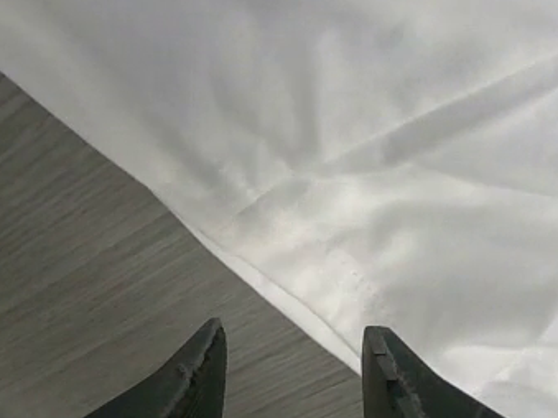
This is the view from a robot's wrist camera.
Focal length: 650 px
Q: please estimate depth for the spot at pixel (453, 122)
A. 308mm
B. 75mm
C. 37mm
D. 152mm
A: D.
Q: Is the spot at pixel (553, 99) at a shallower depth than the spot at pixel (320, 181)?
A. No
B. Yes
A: B.
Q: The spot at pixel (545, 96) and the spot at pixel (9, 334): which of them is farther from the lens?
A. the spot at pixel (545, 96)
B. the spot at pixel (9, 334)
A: B.
